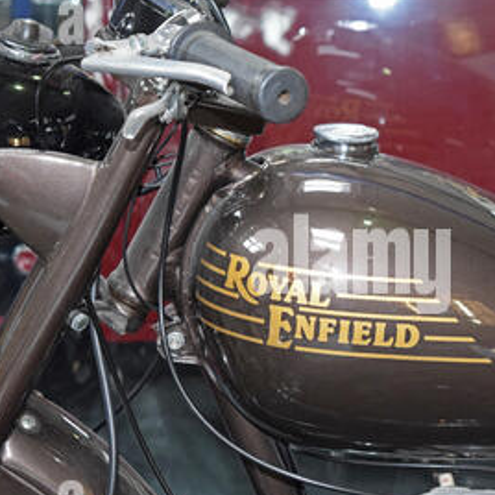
How far is the black handlebar grip seen at (246, 74) from where the picture was taken?
1.19 metres
How far away does the chrome fuel cap seen at (348, 141) sit from the point where this was shot?
1.40 metres
Less than 0.7 metres from the camera: is that where pixel (30, 96) is?
no
I want to know how far the tank badge seen at (318, 318) is from the chrome fuel cap seen at (348, 141).
0.18 metres
Is the separation between the tank badge seen at (318, 318) and the camera under 0.8 metres?
no
What distance separates pixel (338, 205) from the camera?
1.34 metres
